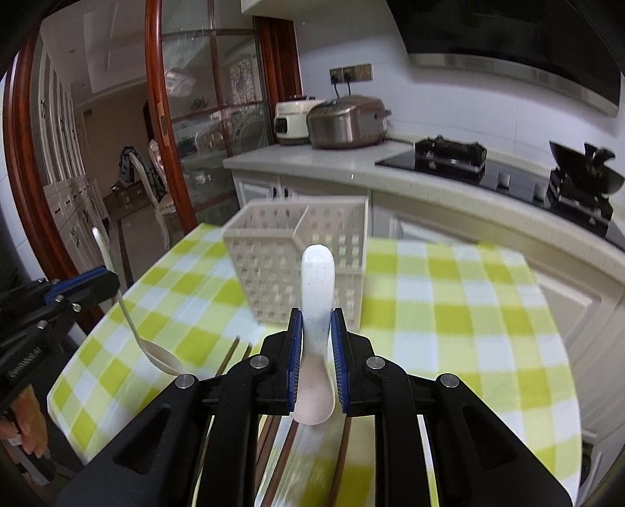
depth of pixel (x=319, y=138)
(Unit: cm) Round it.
It's about 84 cm away.
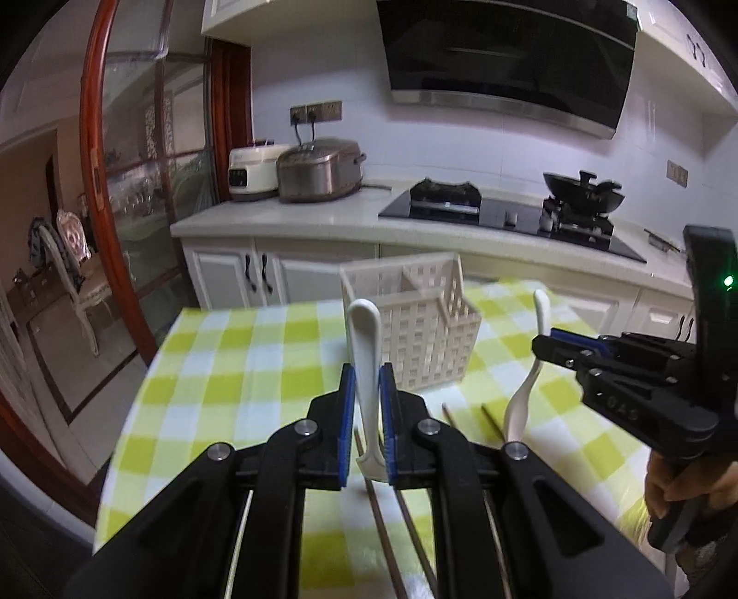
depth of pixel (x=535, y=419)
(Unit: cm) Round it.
It's about 29 cm away.
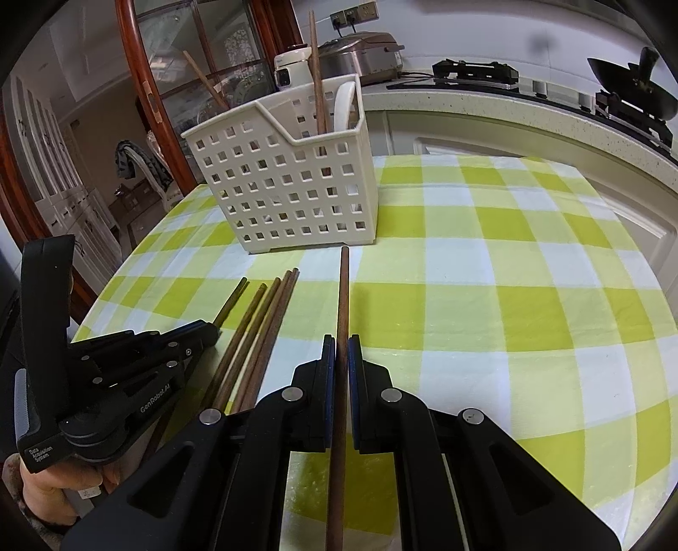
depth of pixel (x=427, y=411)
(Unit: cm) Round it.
It's about 7 cm away.
